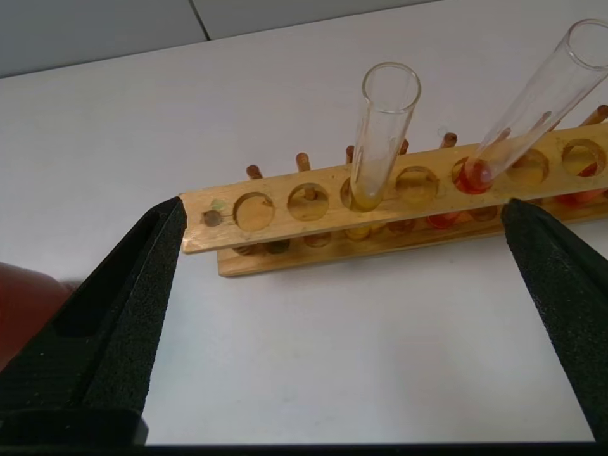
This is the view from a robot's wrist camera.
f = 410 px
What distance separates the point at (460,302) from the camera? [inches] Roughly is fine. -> about 11 inches
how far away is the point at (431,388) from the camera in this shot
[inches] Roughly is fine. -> about 11 inches
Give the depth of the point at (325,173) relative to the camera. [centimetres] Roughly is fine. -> about 23 centimetres
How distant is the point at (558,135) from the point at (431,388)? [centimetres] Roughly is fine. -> about 17 centimetres
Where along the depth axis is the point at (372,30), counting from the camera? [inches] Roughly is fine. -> about 14 inches
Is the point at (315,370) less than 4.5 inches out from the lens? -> nope
